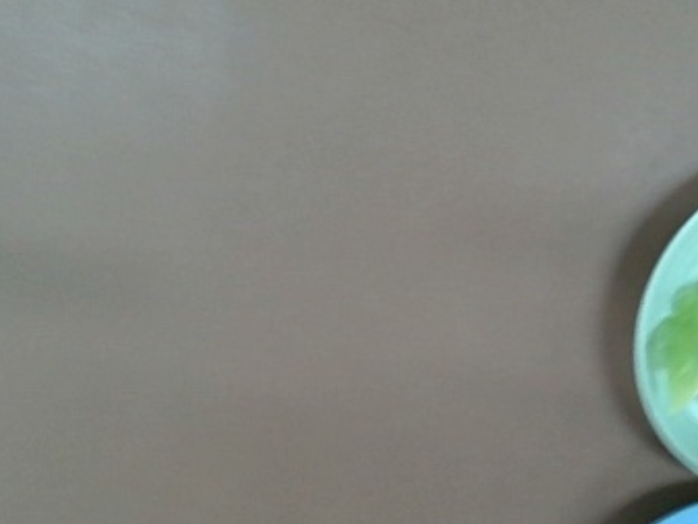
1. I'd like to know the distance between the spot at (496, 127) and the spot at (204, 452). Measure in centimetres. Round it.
25 centimetres
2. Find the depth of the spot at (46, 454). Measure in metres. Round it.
0.48 metres
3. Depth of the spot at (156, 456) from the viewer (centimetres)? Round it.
48 centimetres
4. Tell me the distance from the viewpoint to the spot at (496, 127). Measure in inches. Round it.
17 inches
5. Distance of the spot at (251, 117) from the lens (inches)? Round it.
18 inches
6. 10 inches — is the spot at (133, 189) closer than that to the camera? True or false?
false
